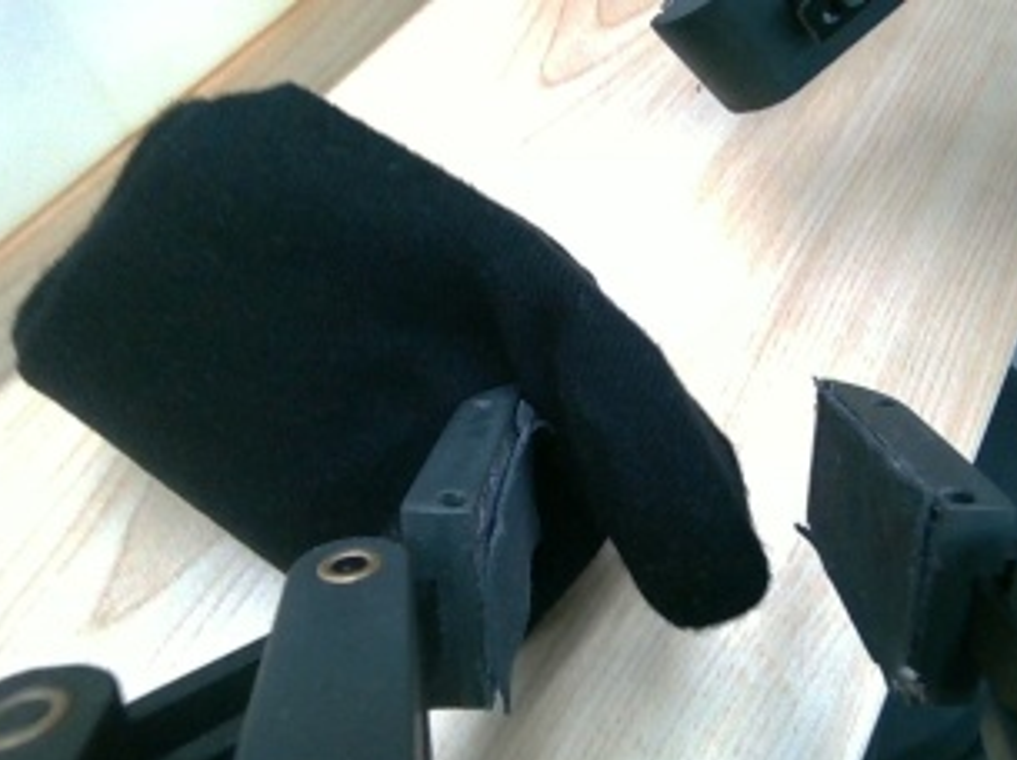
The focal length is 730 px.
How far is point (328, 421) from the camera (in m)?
0.108
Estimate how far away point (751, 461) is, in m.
0.153
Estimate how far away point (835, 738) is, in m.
0.133
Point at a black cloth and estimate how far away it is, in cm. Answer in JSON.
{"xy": [298, 291], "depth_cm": 11.2}
